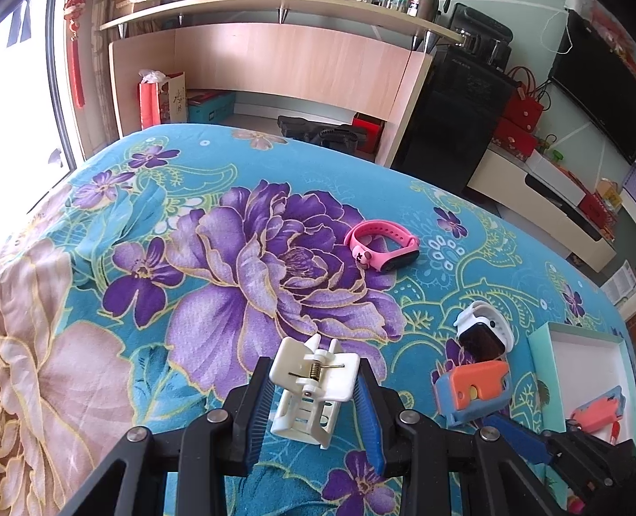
* **true distance the flowered blue cloth seen at (83, 291) to the white spring clip seen at (314, 391) (cm):** 18
* **true distance the surface at (172, 241) to the surface at (512, 209) (cm):** 148
* **true distance the surface at (212, 379) to the surface at (282, 417) (cm):** 6
* **true distance the surface at (457, 332) to the surface at (467, 286) (cm):** 6
* **depth at the white spring clip seen at (314, 391) (cm):** 10
